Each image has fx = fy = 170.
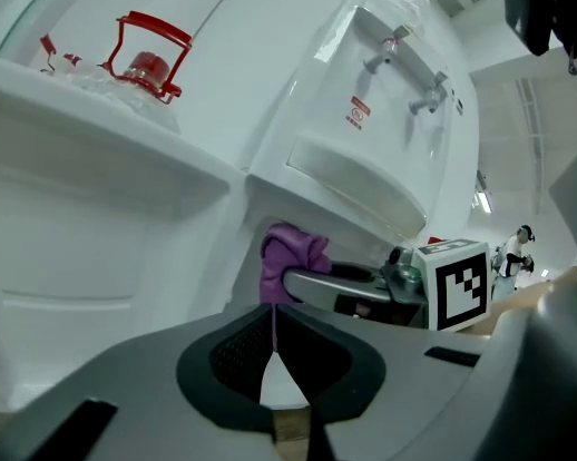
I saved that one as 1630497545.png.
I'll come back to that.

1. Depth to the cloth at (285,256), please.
Depth: 17.3 cm.
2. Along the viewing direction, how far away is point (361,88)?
I'd estimate 18.8 cm.
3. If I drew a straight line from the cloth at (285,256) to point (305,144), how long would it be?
About 11.4 cm.
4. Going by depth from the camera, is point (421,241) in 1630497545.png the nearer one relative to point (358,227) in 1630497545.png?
nope
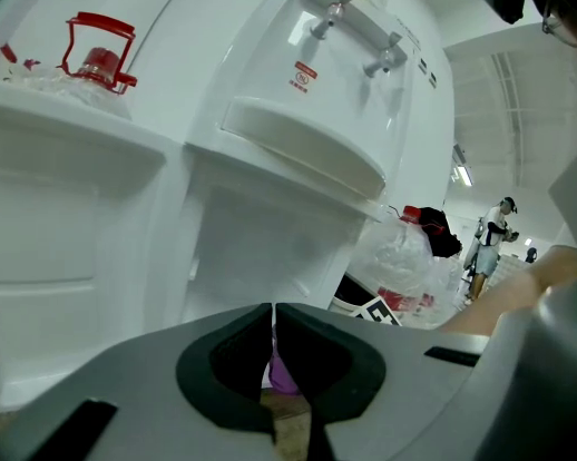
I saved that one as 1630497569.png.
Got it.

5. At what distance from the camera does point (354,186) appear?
Point (354,186) sits about 20.8 cm away.
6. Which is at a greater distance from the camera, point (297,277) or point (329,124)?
Point (297,277) lies farther out.
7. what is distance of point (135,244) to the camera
Estimated at 13.6 cm.
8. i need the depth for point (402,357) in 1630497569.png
Maybe 4.8 cm.
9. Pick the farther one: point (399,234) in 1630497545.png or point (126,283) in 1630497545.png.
Point (399,234) in 1630497545.png sits farther back.
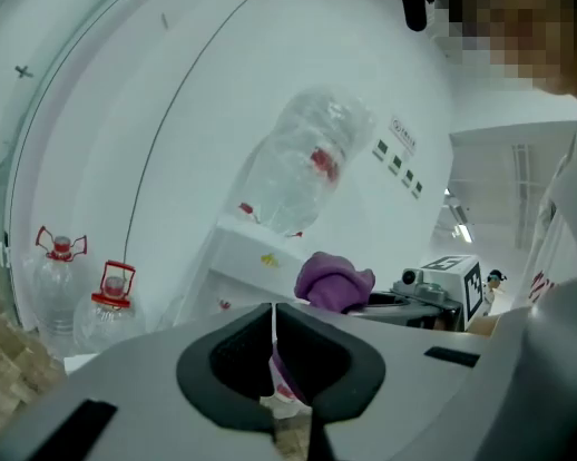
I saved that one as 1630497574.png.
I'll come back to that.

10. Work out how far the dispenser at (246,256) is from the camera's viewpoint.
The dispenser at (246,256) sits about 36.1 cm away.
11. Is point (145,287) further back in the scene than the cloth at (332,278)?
yep
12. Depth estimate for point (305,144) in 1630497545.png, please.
Estimated at 14.9 cm.
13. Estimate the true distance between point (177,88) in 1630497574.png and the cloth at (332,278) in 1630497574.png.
That's roughly 74.2 cm.
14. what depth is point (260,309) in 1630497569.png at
The camera is 9.5 cm from point (260,309) in 1630497569.png.
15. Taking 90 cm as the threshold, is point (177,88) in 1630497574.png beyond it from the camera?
nope
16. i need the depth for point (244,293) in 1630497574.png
Estimated at 39.8 cm.
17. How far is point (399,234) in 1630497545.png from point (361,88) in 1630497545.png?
My estimate is 21.4 cm.
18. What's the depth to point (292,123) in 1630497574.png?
Around 37.9 cm.
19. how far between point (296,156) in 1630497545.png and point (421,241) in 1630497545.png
Close to 24.8 cm.
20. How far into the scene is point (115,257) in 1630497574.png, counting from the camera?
About 44.9 cm from the camera.
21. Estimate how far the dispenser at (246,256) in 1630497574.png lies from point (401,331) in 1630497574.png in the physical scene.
Around 32.9 cm, point to point.
